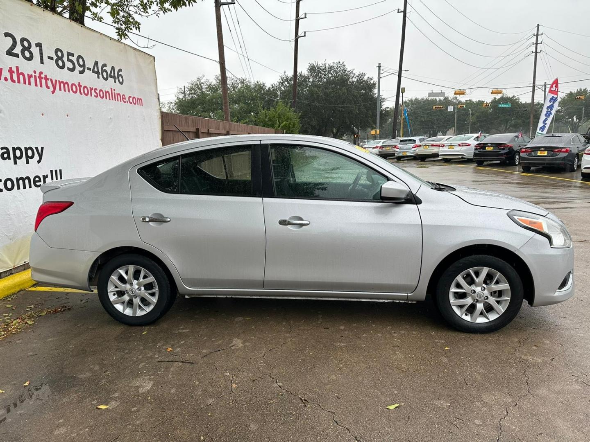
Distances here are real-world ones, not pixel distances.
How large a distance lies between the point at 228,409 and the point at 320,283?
1283 mm

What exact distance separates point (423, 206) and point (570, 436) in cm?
177

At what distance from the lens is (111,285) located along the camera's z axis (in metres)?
3.71

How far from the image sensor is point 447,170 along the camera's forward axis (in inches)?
768

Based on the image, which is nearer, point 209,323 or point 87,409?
point 87,409

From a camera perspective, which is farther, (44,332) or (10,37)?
(10,37)

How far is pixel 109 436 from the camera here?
7.95 ft

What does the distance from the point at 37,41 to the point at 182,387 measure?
15.8ft

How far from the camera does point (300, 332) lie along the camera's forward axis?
3.65 m

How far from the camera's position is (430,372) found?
3023mm

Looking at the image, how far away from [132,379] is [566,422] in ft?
9.07

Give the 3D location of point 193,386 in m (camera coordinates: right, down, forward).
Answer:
(-0.69, 1.13, 2.89)

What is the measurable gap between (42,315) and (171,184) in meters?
1.91

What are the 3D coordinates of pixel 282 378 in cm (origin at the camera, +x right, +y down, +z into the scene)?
(-9, 110, 297)

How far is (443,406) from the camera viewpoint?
104 inches

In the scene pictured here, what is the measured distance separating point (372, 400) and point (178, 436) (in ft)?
3.92

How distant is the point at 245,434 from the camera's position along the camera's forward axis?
2438mm

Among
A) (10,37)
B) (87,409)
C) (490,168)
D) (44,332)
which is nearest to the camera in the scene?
(87,409)

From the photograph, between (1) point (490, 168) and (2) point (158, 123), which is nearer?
(2) point (158, 123)

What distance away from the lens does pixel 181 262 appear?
3.64 metres

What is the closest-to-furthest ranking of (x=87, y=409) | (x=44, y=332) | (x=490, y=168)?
1. (x=87, y=409)
2. (x=44, y=332)
3. (x=490, y=168)

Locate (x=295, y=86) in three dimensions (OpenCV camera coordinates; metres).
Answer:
(0.02, -9.95, 31.53)

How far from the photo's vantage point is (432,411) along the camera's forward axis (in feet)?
8.54
